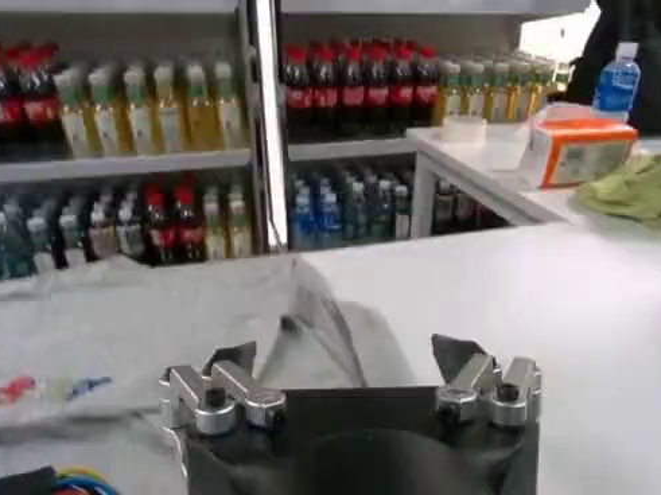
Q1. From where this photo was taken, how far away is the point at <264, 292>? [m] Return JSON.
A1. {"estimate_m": 0.43}

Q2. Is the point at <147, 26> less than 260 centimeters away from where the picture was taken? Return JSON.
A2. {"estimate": true}

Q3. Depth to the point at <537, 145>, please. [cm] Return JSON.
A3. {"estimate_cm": 72}

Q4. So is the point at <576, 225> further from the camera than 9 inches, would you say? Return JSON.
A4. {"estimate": true}

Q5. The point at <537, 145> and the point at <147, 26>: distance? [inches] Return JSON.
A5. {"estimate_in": 45}

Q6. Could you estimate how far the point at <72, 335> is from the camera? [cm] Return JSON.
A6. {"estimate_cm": 37}

